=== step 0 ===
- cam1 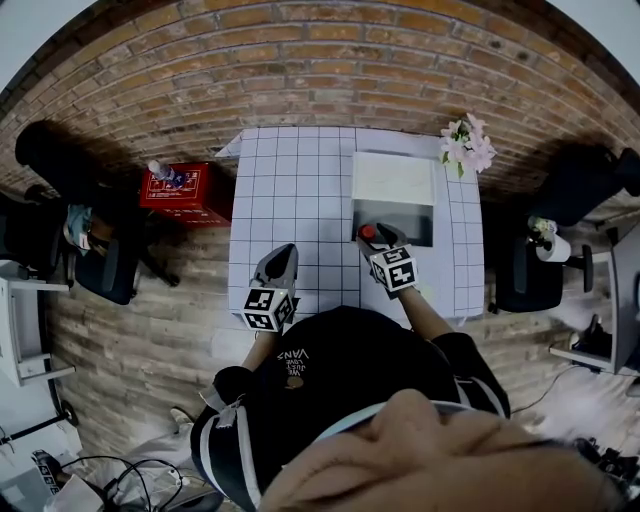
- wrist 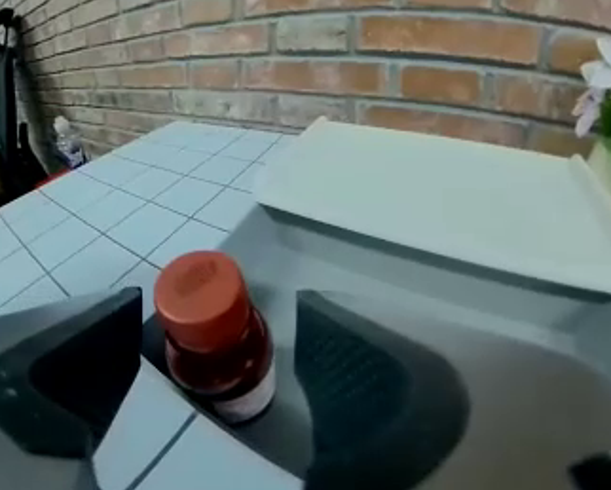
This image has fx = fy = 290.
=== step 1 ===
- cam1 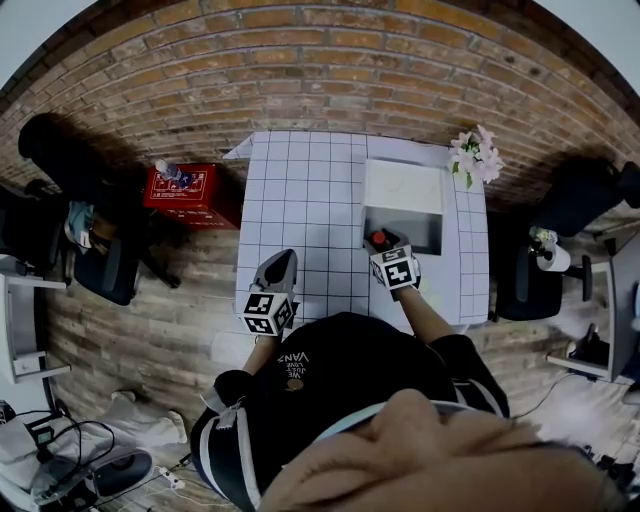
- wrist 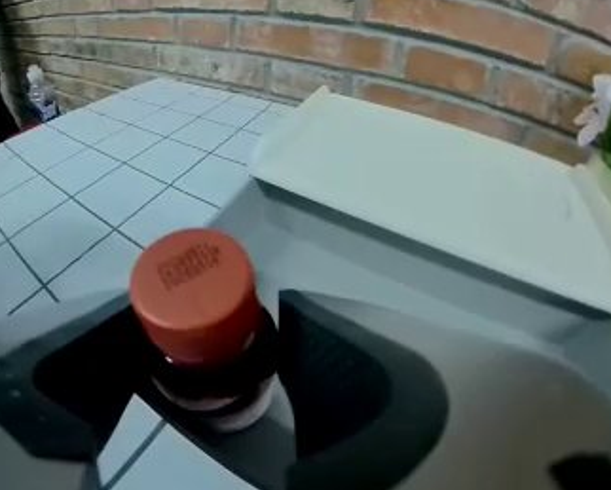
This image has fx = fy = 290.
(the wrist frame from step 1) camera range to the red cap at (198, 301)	0.075 meters
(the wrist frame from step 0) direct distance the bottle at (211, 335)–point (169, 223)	0.218 meters
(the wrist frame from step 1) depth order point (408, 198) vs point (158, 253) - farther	Point (408, 198)
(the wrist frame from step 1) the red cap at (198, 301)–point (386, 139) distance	0.170 meters
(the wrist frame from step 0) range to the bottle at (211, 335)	0.087 meters
